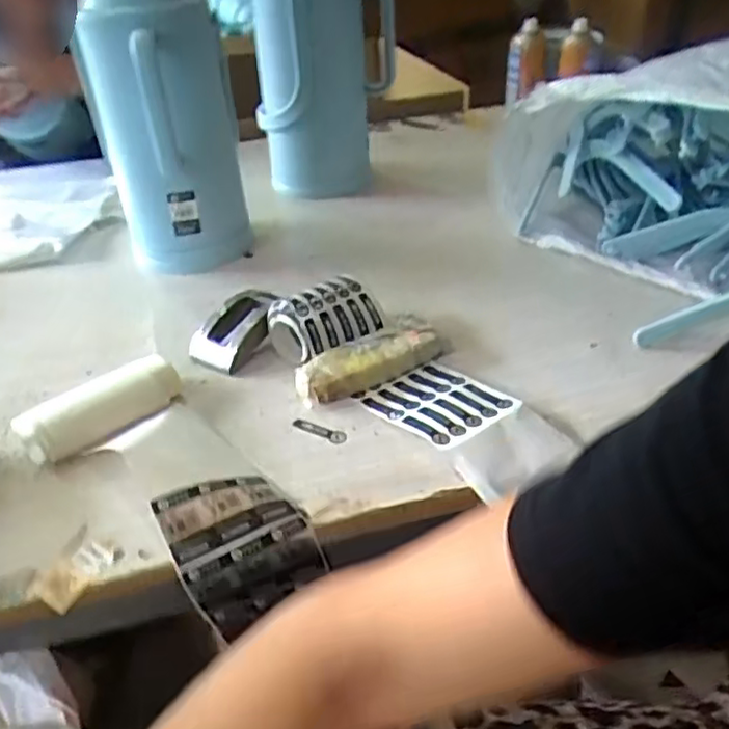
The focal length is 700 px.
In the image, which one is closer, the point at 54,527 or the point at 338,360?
the point at 54,527

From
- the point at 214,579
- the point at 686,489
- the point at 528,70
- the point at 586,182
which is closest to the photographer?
the point at 686,489

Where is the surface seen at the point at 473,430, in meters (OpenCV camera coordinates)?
(0.090, 0.055, 0.580)

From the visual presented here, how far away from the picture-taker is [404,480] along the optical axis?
56.0 centimetres

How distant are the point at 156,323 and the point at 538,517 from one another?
0.61 m

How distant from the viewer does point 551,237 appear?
2.957ft

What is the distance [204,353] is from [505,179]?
47.3 cm

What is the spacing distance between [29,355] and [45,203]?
45.8cm

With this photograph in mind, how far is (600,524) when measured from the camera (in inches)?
10.59

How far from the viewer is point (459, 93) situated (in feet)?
4.79

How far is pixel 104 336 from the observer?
81.0 cm

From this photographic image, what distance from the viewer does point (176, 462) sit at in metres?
0.55

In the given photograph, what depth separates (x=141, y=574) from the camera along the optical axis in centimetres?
50.2

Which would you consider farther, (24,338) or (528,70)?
(528,70)

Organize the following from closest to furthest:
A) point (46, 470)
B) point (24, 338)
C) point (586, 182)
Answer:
point (46, 470) < point (24, 338) < point (586, 182)

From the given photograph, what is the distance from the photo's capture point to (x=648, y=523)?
0.26 meters

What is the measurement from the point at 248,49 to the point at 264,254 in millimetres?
1166

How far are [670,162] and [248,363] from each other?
62.7 centimetres

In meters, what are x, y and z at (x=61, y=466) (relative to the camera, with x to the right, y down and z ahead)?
(-0.256, 0.087, 0.592)

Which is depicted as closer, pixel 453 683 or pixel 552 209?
pixel 453 683

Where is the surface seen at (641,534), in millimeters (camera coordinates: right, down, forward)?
(103, 63, 260)

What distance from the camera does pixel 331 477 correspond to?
571mm

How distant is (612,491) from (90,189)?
101.9cm
